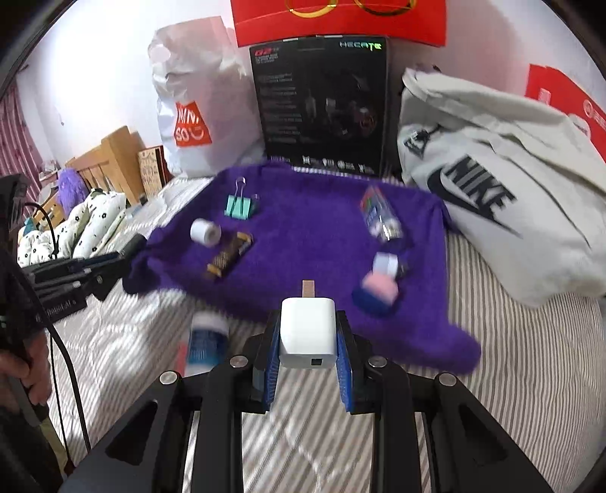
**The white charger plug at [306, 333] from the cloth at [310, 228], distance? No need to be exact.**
My estimate is 20 cm.

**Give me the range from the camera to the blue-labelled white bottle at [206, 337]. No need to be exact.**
Roughly 17 cm.

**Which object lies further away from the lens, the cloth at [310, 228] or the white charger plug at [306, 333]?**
The cloth, by depth.

